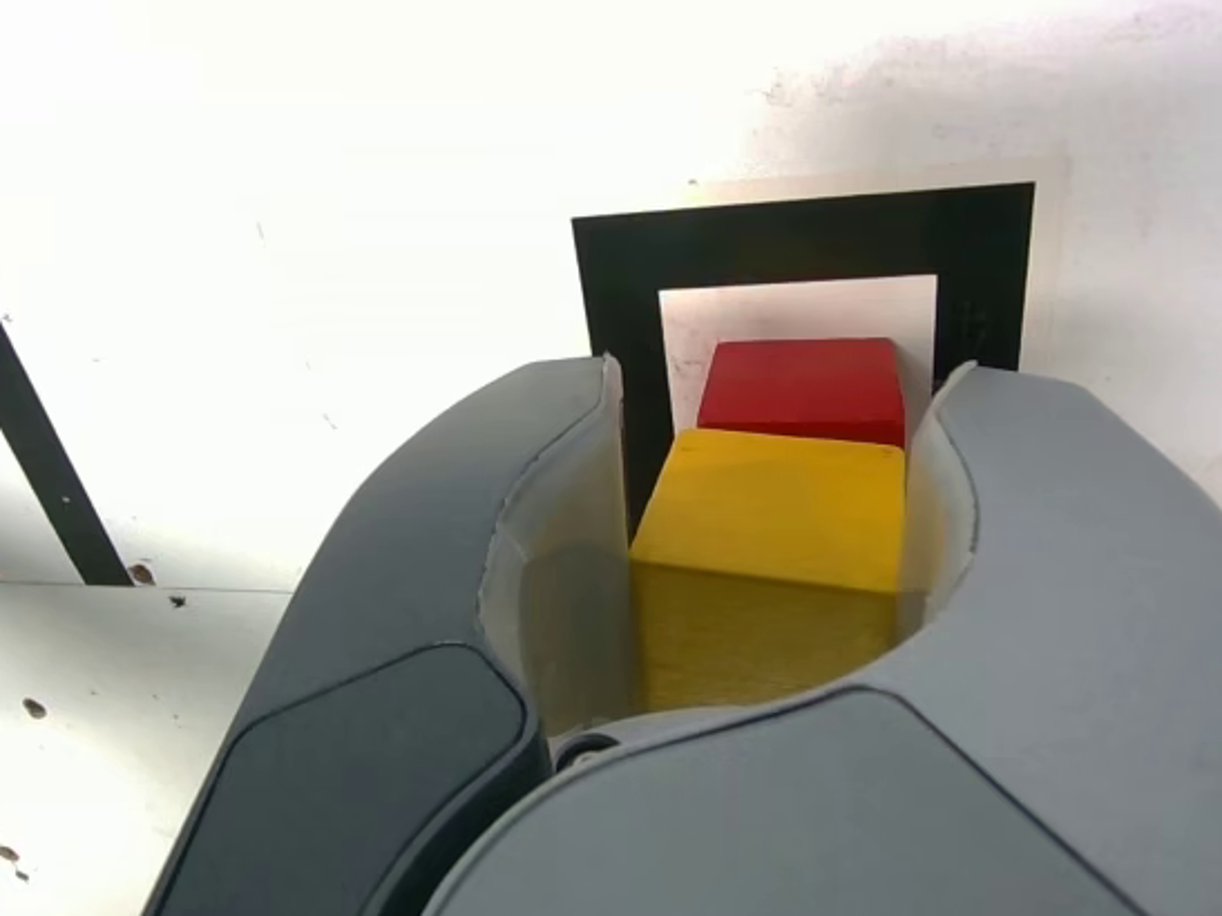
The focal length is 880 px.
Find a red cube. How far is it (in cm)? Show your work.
Position in the image: (834, 389)
Endpoints: (704, 393), (901, 393)
Span in the image = 901 − 704 = 197 px
Physical span ≈ 4.0 cm
Distance from the camera = focal length × physical span / span in the image = 880 × 4.0 / 197 = 17.9 cm
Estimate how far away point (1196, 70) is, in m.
0.160
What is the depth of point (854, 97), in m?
0.174
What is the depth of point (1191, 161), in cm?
16.8
